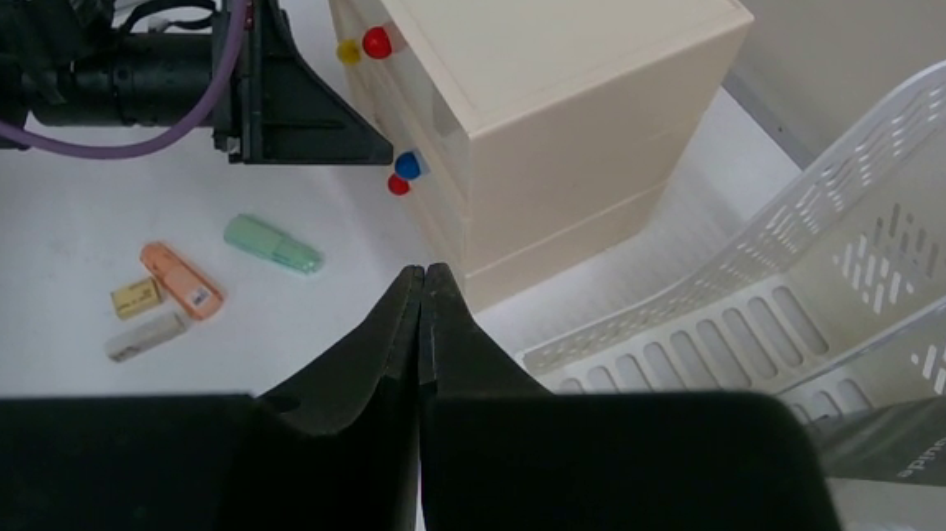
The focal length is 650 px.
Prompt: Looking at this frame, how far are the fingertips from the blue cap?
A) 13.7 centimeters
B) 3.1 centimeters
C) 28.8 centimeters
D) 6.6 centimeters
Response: C

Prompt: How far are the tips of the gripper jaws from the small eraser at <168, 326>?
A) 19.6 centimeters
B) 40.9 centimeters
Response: B

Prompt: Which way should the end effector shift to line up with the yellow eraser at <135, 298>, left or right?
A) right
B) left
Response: B

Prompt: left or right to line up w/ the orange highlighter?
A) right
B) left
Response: B

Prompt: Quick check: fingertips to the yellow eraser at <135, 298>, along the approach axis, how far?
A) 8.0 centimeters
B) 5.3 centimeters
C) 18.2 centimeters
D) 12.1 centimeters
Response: C

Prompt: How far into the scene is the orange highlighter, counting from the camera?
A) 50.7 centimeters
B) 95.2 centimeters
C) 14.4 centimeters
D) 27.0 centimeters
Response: A

